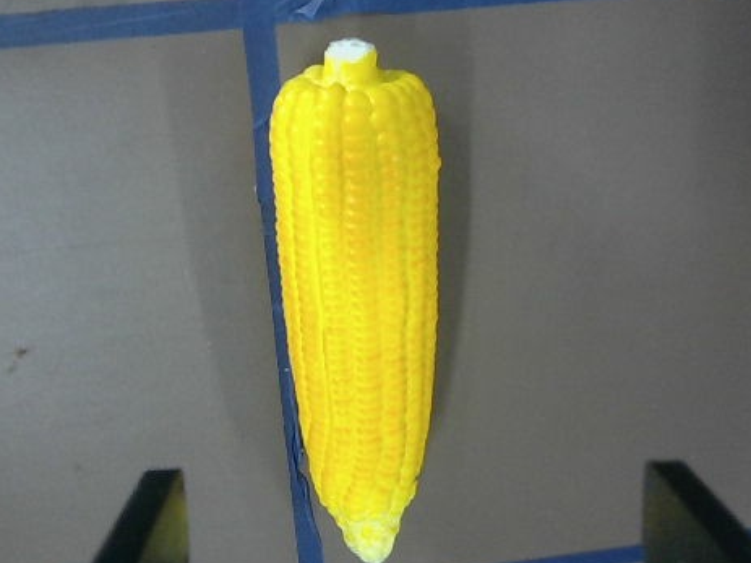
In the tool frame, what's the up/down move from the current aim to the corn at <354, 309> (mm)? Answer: up by 24
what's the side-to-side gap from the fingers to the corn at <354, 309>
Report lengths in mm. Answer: left by 12
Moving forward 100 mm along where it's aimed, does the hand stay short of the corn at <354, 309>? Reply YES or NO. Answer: NO
